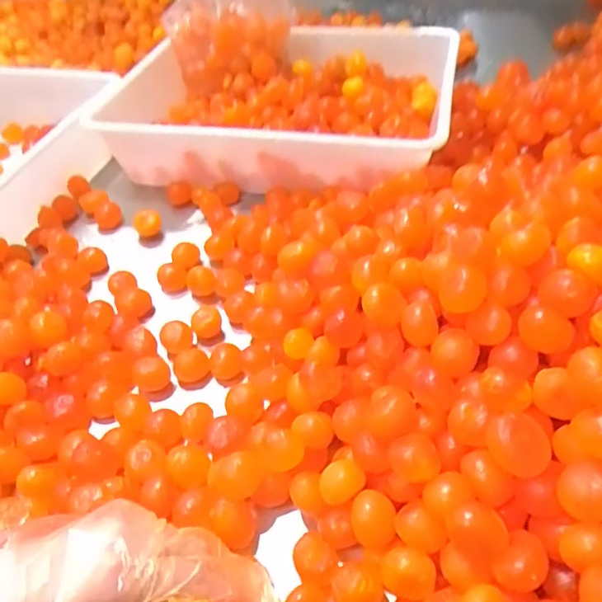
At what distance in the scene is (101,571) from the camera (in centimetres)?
23.8

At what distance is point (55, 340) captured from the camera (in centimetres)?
46.5

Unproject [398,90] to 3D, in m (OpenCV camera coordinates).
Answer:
(0.128, -0.275, 0.700)

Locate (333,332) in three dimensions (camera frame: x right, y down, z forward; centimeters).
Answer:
(2.6, 2.5, 42.1)

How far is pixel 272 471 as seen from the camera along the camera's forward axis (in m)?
0.372

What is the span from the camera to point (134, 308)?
1.672 ft

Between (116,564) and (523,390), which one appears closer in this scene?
(116,564)

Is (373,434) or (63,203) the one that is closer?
(373,434)

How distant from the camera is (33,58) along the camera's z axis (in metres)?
1.143

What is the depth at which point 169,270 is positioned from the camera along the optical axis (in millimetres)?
552

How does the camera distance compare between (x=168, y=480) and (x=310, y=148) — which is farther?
(x=310, y=148)

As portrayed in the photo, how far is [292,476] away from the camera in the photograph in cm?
37.4

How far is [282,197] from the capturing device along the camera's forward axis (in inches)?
23.96

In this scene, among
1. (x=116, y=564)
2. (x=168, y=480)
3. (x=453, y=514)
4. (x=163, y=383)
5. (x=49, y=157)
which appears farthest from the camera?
(x=49, y=157)

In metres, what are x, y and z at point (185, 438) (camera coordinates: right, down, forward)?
(-0.091, 0.108, 0.422)

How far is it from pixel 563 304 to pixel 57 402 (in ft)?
1.258

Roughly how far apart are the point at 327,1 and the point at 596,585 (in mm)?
937

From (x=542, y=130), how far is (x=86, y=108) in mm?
545

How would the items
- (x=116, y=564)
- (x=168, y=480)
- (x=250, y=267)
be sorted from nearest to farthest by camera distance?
(x=116, y=564), (x=168, y=480), (x=250, y=267)

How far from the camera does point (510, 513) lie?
0.308 m

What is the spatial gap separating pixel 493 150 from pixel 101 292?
0.472m

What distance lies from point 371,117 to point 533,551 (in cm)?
50.3

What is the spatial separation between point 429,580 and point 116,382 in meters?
0.290
